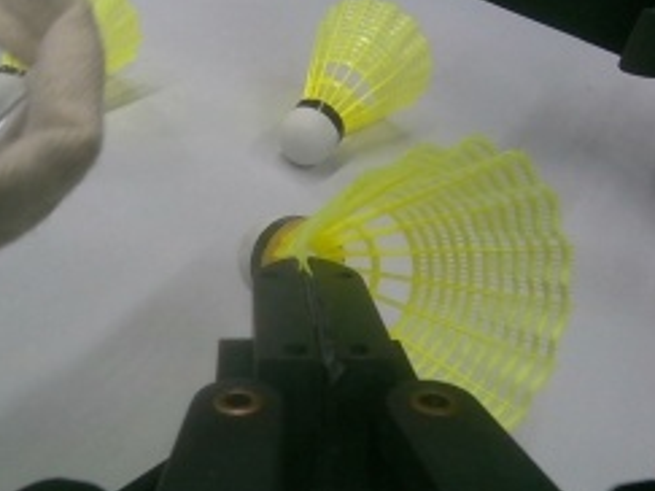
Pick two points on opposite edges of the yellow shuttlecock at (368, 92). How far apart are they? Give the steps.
Actual size: about 5.0 cm
Opposite edges: (311, 70), (404, 107)
Apparent size = sqrt((404 - 311)^2 + (107 - 70)^2) = 100 px
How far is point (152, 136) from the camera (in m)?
0.269
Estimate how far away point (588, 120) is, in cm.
36.4
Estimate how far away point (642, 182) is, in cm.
32.1
